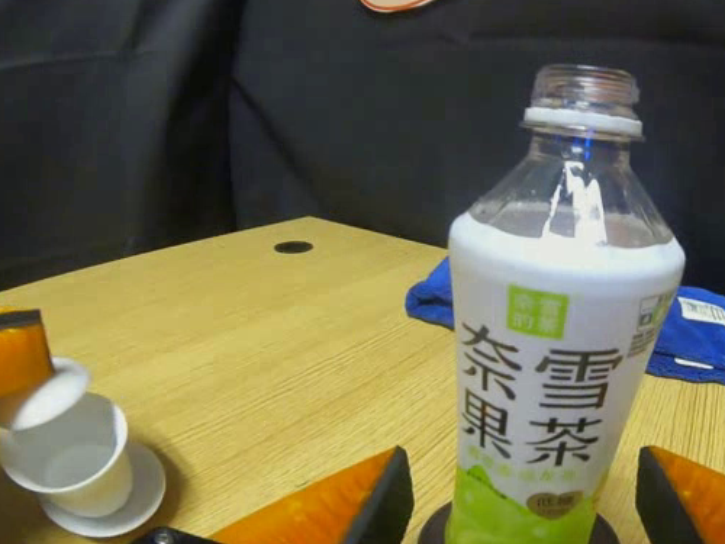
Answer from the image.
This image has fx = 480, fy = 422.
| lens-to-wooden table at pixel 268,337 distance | 426mm |
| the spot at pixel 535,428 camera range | 98mm |
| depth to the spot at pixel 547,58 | 416mm |
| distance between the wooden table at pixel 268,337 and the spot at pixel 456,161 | 330mm |
